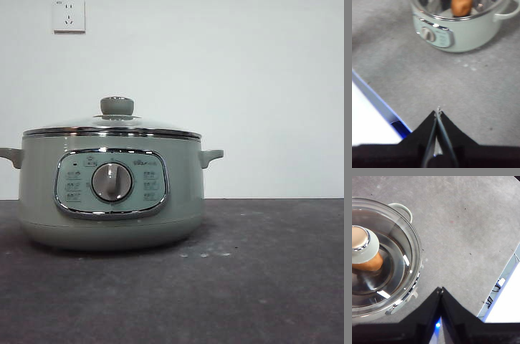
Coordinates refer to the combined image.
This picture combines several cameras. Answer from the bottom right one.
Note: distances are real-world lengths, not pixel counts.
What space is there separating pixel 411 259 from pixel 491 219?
0.415 metres

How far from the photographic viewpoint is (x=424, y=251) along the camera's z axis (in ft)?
1.628

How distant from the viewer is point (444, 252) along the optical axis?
51.6 cm

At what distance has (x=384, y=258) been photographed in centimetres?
41.8

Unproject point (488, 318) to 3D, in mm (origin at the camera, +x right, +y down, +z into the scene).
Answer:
(158, 177, 476)

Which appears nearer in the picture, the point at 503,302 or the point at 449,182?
the point at 503,302

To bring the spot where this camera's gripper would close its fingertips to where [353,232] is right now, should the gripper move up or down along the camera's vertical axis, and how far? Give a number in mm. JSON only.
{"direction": "up", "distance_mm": 72}

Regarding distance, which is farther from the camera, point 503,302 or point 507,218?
point 507,218

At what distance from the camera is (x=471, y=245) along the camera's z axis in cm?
55.4

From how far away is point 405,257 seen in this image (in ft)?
1.327

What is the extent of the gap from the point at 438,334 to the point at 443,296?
1.165ft

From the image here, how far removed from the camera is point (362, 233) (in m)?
0.265

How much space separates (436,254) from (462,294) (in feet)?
0.479

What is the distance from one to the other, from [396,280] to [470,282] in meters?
0.237

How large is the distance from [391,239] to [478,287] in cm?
29.9

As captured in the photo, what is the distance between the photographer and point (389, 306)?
298 millimetres

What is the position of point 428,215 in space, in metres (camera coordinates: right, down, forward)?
(-0.026, -0.152, 0.547)

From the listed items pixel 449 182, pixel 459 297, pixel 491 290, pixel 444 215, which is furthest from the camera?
pixel 449 182

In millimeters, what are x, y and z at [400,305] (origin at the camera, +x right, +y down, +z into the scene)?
(-75, 96, 337)

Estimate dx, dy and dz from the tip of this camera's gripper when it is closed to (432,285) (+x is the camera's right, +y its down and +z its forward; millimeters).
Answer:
(-15, 49, 334)

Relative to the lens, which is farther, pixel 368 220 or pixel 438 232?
pixel 438 232

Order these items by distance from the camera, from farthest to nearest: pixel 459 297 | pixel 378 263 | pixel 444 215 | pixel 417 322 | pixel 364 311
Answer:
pixel 444 215
pixel 459 297
pixel 378 263
pixel 364 311
pixel 417 322

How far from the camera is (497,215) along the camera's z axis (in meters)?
0.635

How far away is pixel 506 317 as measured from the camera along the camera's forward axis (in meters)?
0.489

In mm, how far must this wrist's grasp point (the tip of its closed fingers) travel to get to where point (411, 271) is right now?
208

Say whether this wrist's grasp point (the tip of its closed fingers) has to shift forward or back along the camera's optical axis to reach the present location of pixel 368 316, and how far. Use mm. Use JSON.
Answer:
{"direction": "forward", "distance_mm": 148}

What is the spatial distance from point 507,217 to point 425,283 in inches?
17.60
